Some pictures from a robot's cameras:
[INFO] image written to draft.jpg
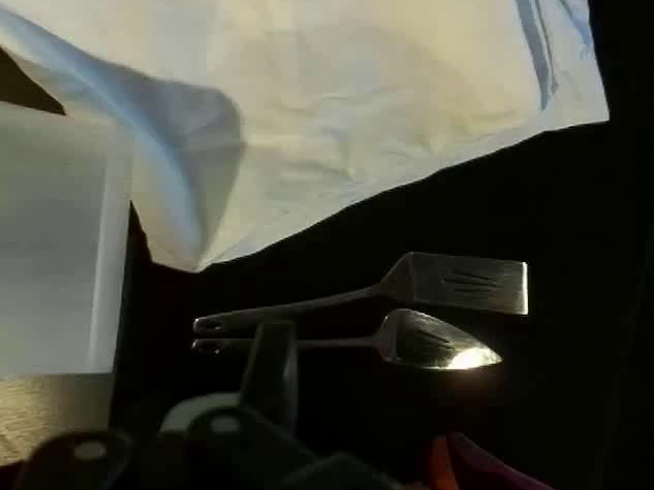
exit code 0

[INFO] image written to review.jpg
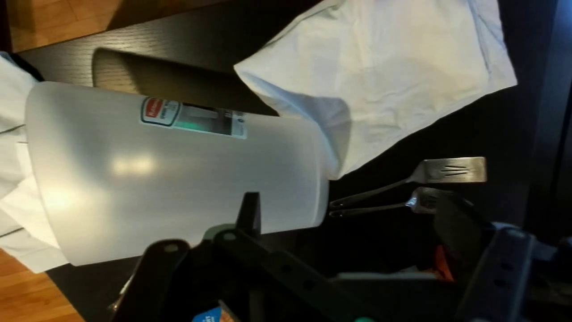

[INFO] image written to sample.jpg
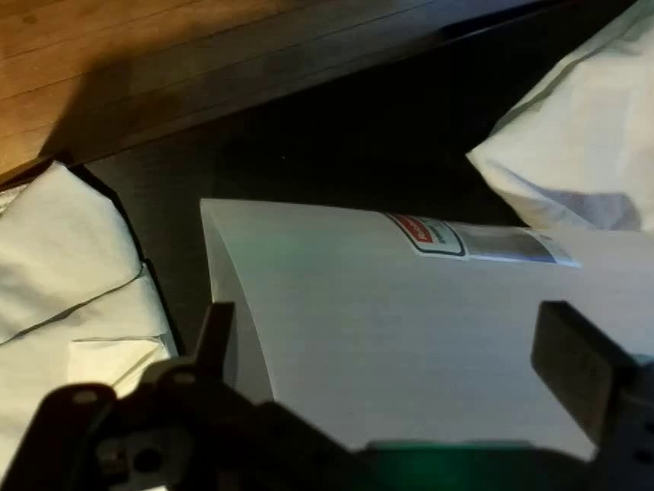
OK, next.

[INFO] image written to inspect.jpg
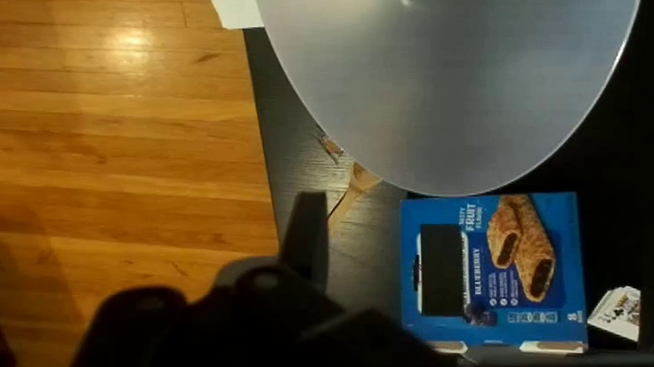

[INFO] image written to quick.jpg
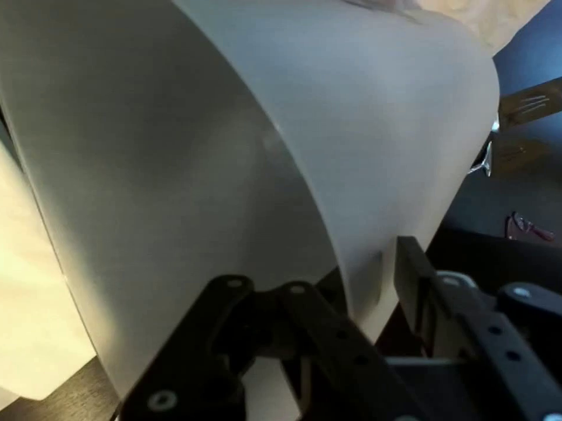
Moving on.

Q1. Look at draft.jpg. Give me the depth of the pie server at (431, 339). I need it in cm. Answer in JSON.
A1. {"value_cm": 67.5}

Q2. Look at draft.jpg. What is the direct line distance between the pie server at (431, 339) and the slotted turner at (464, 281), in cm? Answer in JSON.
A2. {"value_cm": 7.4}

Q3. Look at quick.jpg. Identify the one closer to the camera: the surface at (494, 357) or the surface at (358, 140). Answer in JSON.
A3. {"value": "surface at (494, 357)"}

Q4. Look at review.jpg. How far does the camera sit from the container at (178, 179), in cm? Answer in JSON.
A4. {"value_cm": 36.9}

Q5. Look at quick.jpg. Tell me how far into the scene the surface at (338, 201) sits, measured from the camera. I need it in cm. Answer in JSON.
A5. {"value_cm": 13.2}

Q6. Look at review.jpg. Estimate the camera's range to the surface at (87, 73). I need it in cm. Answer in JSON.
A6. {"value_cm": 46.1}

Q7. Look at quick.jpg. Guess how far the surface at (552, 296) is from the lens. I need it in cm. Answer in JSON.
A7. {"value_cm": 11.3}

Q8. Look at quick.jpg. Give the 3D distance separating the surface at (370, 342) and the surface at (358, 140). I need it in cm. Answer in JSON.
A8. {"value_cm": 7.2}

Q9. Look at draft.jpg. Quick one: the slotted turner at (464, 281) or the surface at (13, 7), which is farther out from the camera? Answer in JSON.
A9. {"value": "slotted turner at (464, 281)"}

